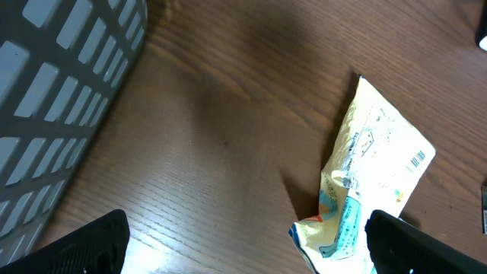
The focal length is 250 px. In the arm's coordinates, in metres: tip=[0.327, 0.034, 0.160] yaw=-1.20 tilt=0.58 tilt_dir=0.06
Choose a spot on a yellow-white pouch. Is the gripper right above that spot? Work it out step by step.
Yellow-white pouch: at (383, 155)
Spot straight below the gripper: (212, 183)
Gap right in the picture ≈ 0.166 m
Gap up in the picture ≈ 0.031 m
Picture right, in the arm's axes = (cos(yaw), sin(yaw)) = (cos(-1.20), sin(-1.20)) = (0.362, -0.932)
Picture up, in the arm's axes = (-sin(yaw), cos(yaw)) = (0.932, 0.362)
Move = gap right · picture right + gap up · picture up = 0.166 · (0.362, -0.932) + 0.031 · (0.932, 0.362) = (0.089, -0.143) m
Target = tip + move = (0.327, 0.034) + (0.089, -0.143) = (0.416, -0.109) m
Distance to move = √(0.089² + (-0.143)²) = 0.168 m
Lined up (within 0.02 m)? 0.168 ≥ 0.02, so no
